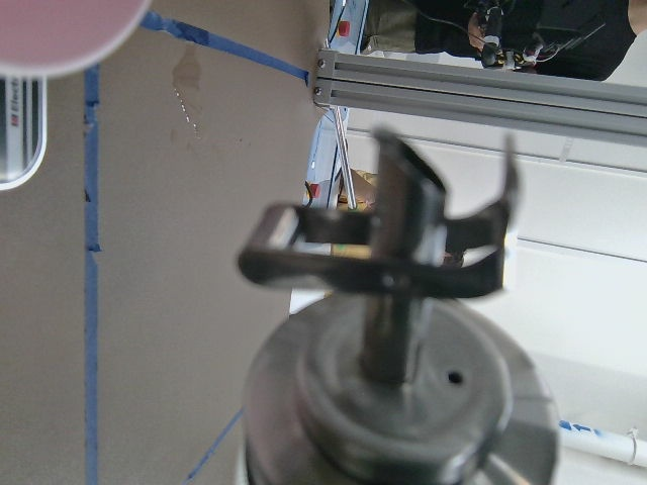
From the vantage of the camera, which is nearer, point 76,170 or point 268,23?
point 76,170

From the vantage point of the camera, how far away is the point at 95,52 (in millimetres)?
79

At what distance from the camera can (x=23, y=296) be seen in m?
0.222

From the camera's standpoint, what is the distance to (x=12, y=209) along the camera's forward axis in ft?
0.679

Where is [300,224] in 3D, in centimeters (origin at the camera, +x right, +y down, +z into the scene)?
(-0.8, -0.6, 15.9)

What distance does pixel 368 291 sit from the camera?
0.445ft

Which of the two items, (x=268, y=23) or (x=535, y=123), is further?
(x=535, y=123)

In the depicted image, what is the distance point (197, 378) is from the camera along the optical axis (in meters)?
0.429

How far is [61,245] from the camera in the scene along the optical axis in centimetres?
23.8

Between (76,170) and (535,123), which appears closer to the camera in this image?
(76,170)

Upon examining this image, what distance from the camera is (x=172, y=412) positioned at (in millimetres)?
394

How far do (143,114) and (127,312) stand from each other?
0.127 meters

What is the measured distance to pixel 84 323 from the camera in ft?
0.878

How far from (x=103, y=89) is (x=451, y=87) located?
40.0 centimetres

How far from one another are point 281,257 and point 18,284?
5.98 inches

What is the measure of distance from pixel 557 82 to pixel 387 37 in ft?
3.720

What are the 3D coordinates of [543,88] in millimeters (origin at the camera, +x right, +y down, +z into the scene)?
(242, -169, 516)

